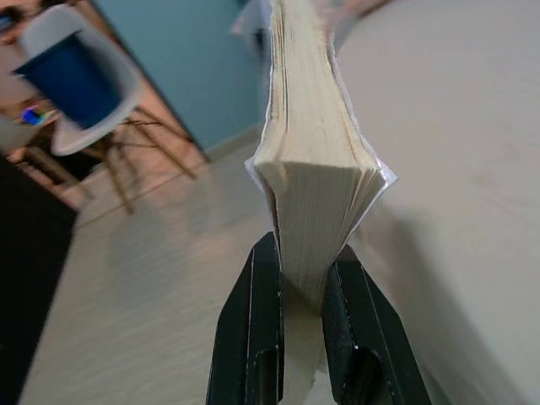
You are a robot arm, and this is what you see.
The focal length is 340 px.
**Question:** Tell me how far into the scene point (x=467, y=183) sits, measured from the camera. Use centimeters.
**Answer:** The depth is 39.3 centimeters.

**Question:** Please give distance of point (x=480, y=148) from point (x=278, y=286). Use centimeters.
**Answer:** Best guess: 43.3 centimeters.

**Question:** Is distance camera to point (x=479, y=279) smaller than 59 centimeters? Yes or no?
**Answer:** yes

